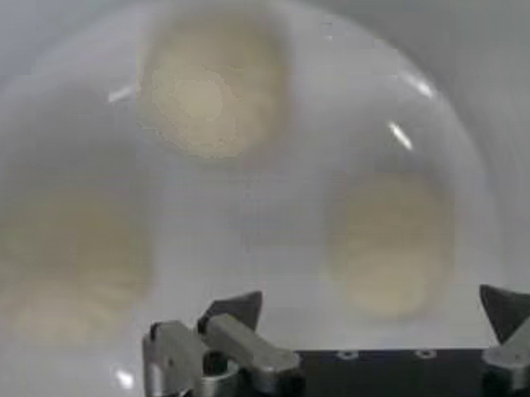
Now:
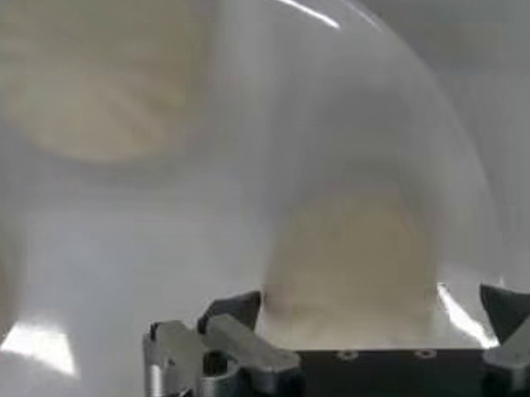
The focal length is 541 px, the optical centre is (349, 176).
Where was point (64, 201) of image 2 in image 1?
[189, 187]
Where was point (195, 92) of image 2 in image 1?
[277, 107]
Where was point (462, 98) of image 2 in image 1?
[461, 108]
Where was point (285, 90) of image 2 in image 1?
[338, 104]
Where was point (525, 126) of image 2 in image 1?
[509, 126]
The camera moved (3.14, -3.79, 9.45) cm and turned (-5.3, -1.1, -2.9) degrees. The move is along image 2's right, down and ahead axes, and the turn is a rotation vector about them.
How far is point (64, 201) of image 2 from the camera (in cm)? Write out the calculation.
In image 1: (189, 187)
Lens distortion: small
With the camera's turn undone = (189, 187) rotated by (5.3, 1.1, 2.9) degrees = (201, 129)
Parallax in x = 201 − 64 = 137 px
Pixels from centre = 201 − 349 = -148 px
Depth = (focal length × move right − pixels from centre × move ahead) / parallax = (541 × 3.14 − (-148) × 9.45) / 137 = (1698.74 − (-1398.6)) / 137 = 3097.34 / 137 = 22.6 cm
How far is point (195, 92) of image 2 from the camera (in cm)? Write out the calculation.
In image 1: (277, 107)
Lens distortion: small
With the camera's turn undone = (277, 107) rotated by (5.3, 1.1, 2.9) degrees = (291, 52)
Parallax in x = 291 − 195 = 96 px
Pixels from centre = 291 − 349 = -58 px
Depth = (focal length × move right − pixels from centre × move ahead) / parallax = (541 × 3.14 − (-58) × 9.45) / 96 = (1698.74 − (-548.1)) / 96 = 2246.84 / 96 = 23.4 cm
